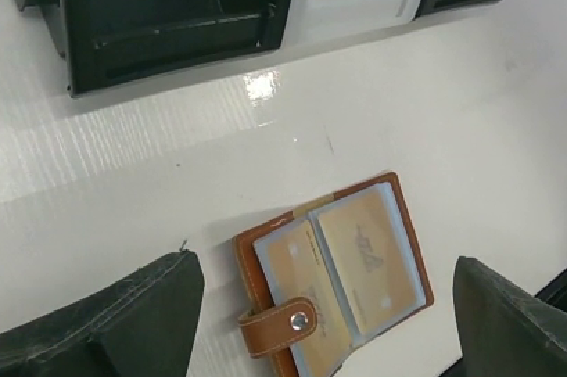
**Question:** Please estimate the fingertips' distance from the gold credit card at pixel (359, 233). Answer in m.
**Answer:** 0.213

**Question:** depth of the card holder at pixel (273, 329)
Answer in m.
**Answer:** 0.274

**Question:** Which way should I jog the tool to line it up with the card holder at pixel (273, 329), left or right?
**Answer:** left

